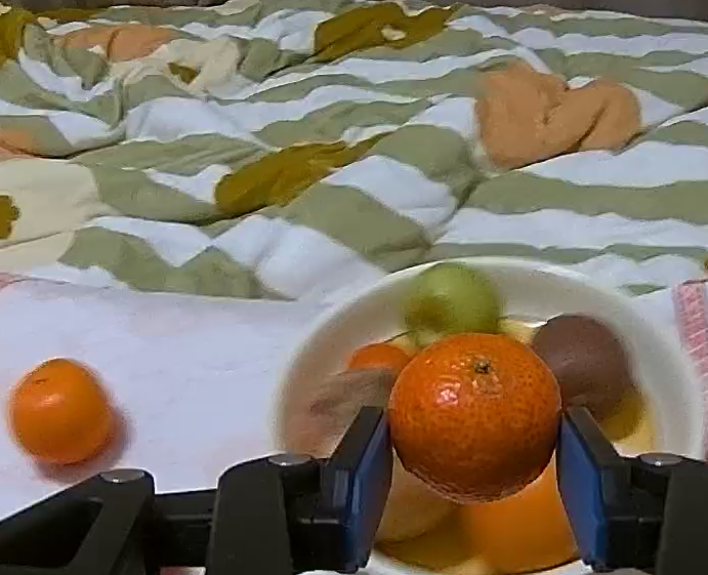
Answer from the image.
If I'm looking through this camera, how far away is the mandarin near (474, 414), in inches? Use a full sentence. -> From the lens, the mandarin near (474, 414) is about 5.1in away.
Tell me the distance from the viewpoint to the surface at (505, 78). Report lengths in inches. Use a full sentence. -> The camera is separated from the surface at (505, 78) by 37.5in.
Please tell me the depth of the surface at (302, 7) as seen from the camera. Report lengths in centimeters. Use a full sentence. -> The camera is separated from the surface at (302, 7) by 129.8cm.
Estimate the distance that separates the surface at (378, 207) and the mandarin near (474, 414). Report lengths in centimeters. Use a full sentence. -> The distance separating the surface at (378, 207) and the mandarin near (474, 414) is roughly 66.4cm.
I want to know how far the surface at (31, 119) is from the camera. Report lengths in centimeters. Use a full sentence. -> The z-distance from the camera to the surface at (31, 119) is 107.0cm.
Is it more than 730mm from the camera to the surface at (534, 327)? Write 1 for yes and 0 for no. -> 0
